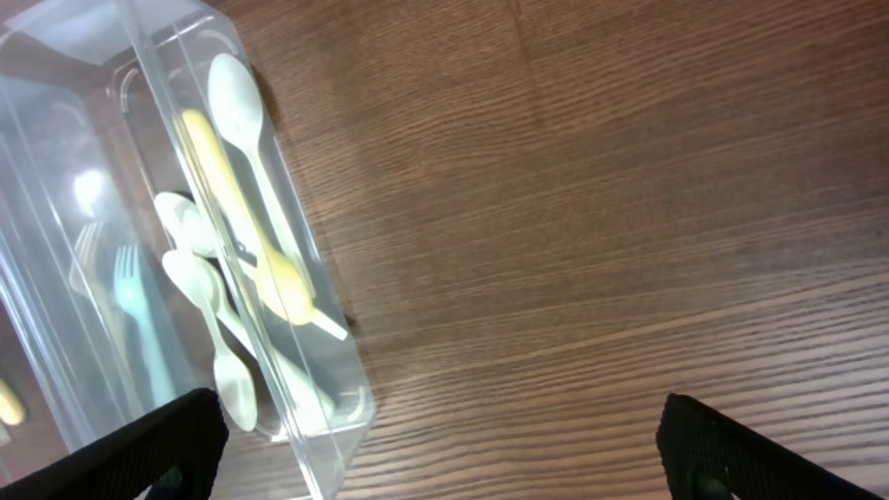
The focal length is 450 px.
[request] my fingertips and the yellow spoon near (282, 290): how far apart?
[reply] approx 223 mm
[request] side-to-side offset of the blue fork from fingertips
[reply] My estimate is 236 mm left.
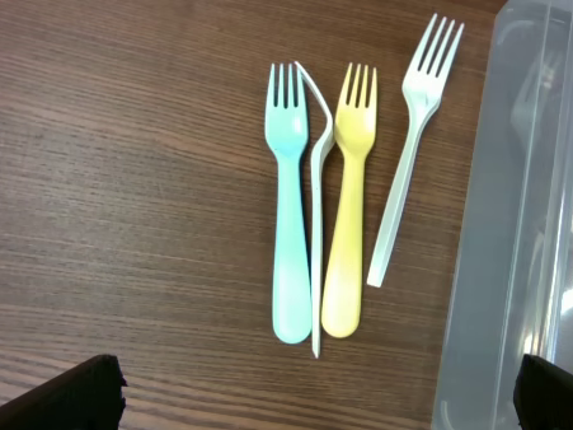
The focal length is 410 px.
[request] my fingertips and the blue fork near (287, 120): how far apart?
[reply] approx 176 mm
[request] side-to-side offset of the yellow fork near (355, 118) from fingertips
[reply] My estimate is 21 mm right.
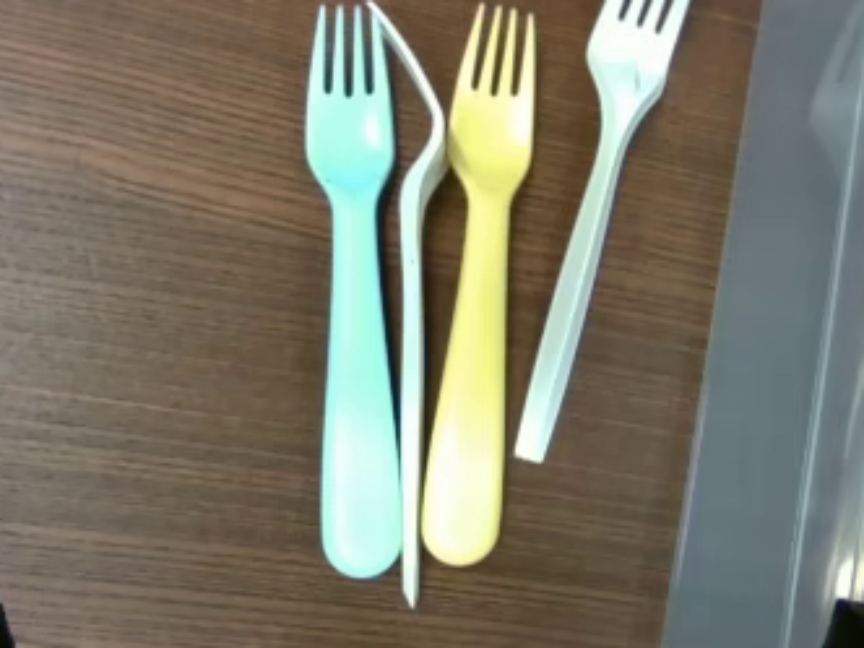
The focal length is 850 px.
[request] my fingertips and the yellow fork near (490, 118): how far apart?
[reply] approx 185 mm
[request] side-to-side offset of the blue fork near (352, 121) from fingertips
[reply] My estimate is 19 mm left.
